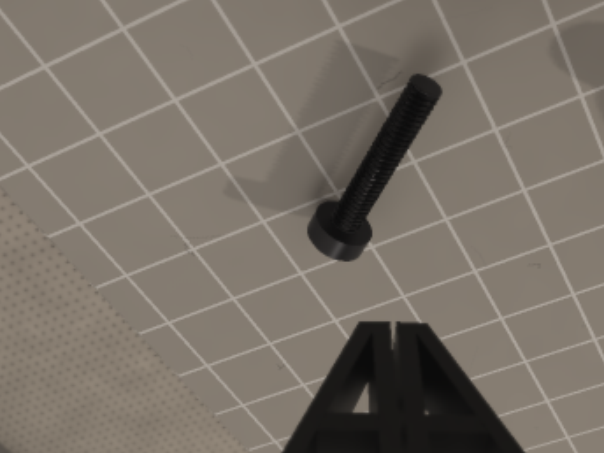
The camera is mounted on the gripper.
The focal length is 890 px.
[INFO] farthest of pixel 469,308 and pixel 174,162: pixel 469,308
[INFO] the bolt at 348,216 distance from lens (centimeters): 16.0
[INFO] distance from camera to pixel 248,288 (centimeters): 18.3
